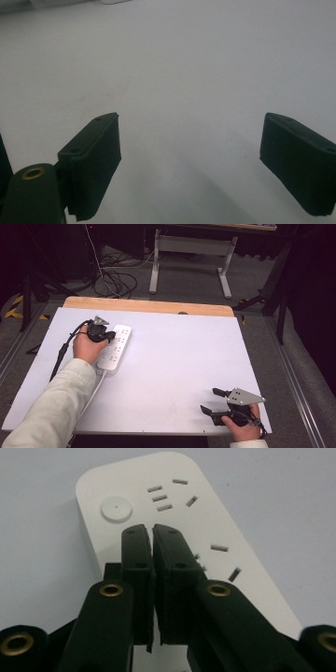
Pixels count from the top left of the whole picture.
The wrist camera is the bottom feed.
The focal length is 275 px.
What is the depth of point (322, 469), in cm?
19.4
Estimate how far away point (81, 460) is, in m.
0.19
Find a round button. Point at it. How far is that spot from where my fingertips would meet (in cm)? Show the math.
Where the fingertips would meet: at (142, 548), depth ≈ 10.8 cm
Round button: at (115, 508), depth ≈ 13.0 cm
Ahead = object depth − fingertip depth = 13.0 − 10.8 = 2.2 cm
Right of the fingertips ≈ -1.2 cm
Down from the fingertips ≈ -2.0 cm
Total distance = √(ahead² + right² + down²) = √(2.2² + (-1.2)² + (-2.0)²) = 3.2 cm
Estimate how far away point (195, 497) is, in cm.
13.6
